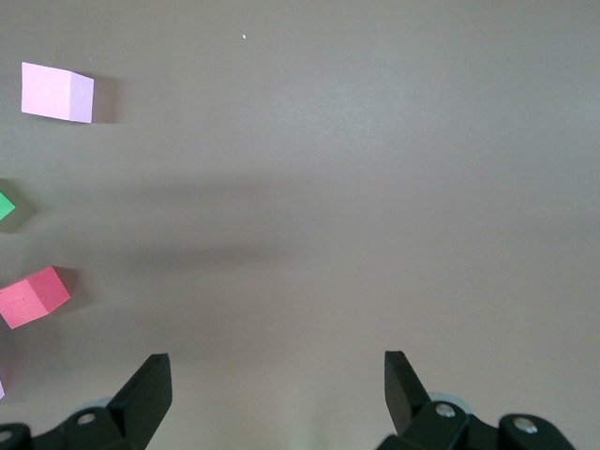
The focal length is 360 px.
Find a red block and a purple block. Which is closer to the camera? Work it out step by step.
Red block: pixel (30, 299), depth ≈ 52.2 cm
Purple block: pixel (54, 93), depth ≈ 46.4 cm
Depths: 46.4 < 52.2
Closer to the camera: purple block
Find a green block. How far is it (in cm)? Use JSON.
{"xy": [7, 206], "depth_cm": 54.1}
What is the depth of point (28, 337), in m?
0.60
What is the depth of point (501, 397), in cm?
67.4
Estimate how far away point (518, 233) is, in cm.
60.5
